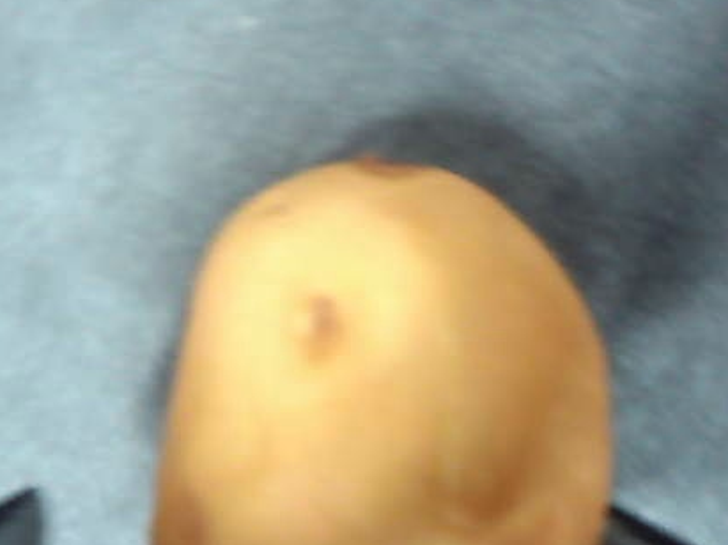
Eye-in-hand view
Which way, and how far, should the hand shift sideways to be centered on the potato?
right: 0.007 meters
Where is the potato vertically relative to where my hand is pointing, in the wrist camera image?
up: 0.028 meters
